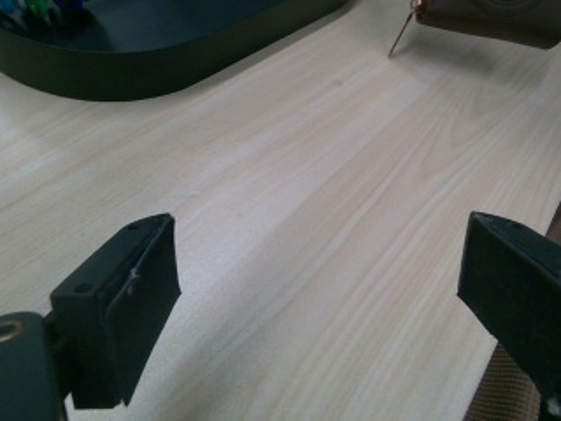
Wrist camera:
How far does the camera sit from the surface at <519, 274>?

~0.074m

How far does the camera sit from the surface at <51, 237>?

~0.154m

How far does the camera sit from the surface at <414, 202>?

~0.205m

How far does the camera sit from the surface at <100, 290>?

~0.067m

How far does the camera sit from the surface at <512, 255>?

~0.076m

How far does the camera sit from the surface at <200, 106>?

~0.209m

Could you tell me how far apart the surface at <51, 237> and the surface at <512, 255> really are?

~0.160m

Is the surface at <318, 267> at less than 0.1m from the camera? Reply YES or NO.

NO

